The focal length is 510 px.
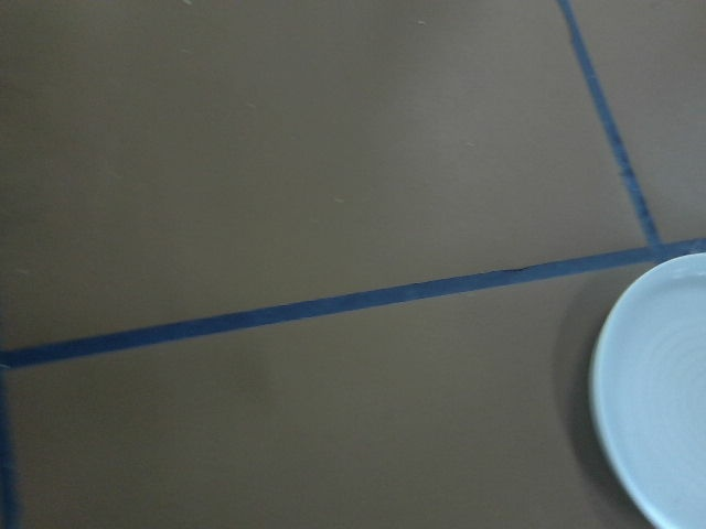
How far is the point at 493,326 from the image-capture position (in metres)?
0.302

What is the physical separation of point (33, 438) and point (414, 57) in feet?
1.026

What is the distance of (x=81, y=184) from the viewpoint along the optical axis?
0.287m

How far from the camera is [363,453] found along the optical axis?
0.275m

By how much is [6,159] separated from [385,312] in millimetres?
229

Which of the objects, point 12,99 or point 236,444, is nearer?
point 236,444

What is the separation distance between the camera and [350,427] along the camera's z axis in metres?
0.277

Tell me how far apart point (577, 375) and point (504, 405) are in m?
0.050

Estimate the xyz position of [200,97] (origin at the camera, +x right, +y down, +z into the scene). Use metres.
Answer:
(-0.093, -0.103, 0.310)

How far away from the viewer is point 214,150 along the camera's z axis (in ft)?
0.999

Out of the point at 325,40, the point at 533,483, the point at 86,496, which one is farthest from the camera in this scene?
the point at 325,40

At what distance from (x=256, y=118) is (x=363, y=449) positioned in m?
0.203

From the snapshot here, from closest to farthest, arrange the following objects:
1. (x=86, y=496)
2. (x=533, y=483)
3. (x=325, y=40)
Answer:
(x=86, y=496) < (x=533, y=483) < (x=325, y=40)

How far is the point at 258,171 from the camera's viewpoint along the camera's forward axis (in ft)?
1.004

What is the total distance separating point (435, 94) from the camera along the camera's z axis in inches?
13.14

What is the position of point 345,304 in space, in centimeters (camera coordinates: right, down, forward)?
(-0.4, 2.1, 29.6)

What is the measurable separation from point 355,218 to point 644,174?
0.197m

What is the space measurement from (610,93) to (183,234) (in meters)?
0.299

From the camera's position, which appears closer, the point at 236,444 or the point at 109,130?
the point at 236,444

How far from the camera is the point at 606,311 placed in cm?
31.5

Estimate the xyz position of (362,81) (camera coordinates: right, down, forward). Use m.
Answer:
(0.006, -0.120, 0.329)

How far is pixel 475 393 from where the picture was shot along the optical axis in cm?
29.1

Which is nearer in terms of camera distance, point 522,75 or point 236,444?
point 236,444
